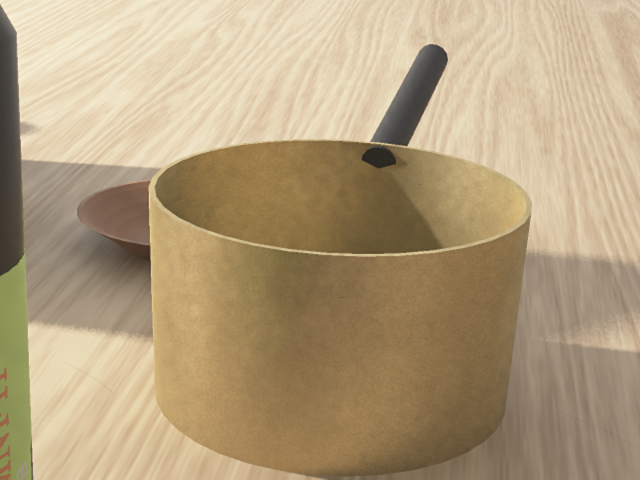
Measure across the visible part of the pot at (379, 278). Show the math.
True span ≈ 21.6 cm
Opposite edges: (154, 383), (531, 209)
Apparent span = √((531 − 154)² + (383 − 209)²) = 415 px
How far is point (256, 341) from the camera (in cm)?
60.2
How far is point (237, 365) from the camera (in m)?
0.612
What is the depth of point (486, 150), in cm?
119.1
